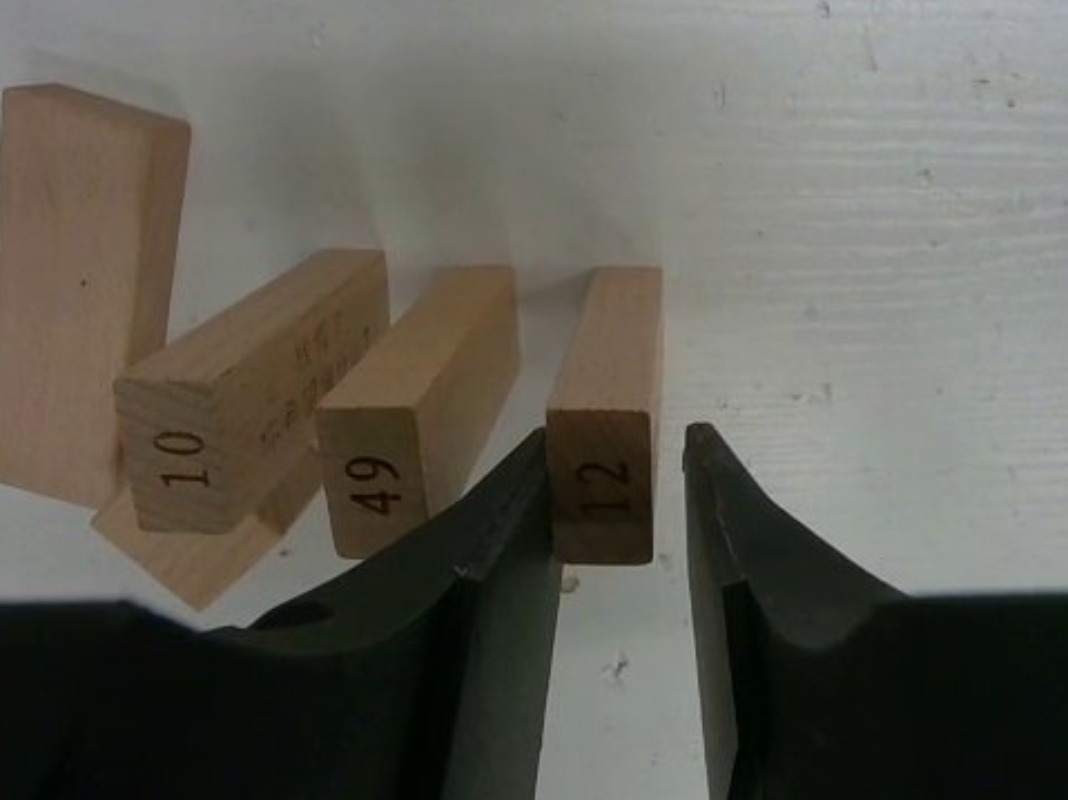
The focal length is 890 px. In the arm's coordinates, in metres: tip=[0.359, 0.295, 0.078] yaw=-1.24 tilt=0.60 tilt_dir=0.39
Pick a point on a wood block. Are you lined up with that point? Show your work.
Wood block: at (406, 424)
Where the gripper would land, going straight down: (624, 443)
Offset right in the picture ≈ -0.027 m
Offset up in the picture ≈ 0.014 m
Picture right, in the arm's axes = (cos(yaw), sin(yaw)) = (cos(-1.24), sin(-1.24)) = (0.325, -0.946)
Picture up, in the arm's axes = (-sin(yaw), cos(yaw)) = (0.946, 0.325)
Move = offset right × picture right + offset up × picture up = -0.027 × (0.325, -0.946) + 0.014 × (0.946, 0.325) = (0.004, 0.030) m
New position = tip + move = (0.359, 0.295) + (0.004, 0.030) = (0.363, 0.325) m
Length of the move = √(0.004² + 0.030²) = 0.030 m
Lined up (within 0.02 m)? 0.030 ≥ 0.02, so no
